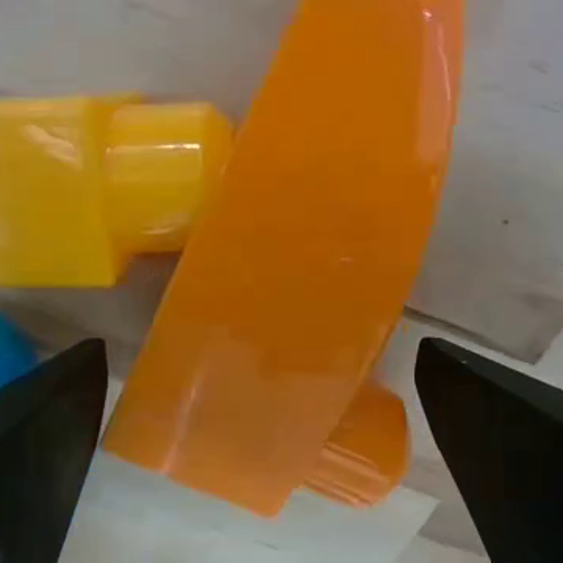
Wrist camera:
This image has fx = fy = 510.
When passing the yellow block at <46, 186> over to the orange block at <296, 272>, does the object travel rightward in the photo?

yes

To slide the yellow block at <46, 186> horizontally in the image until it touches the orange block at <296, 272>, which way does the yellow block at <46, 186> move, left or right?

right

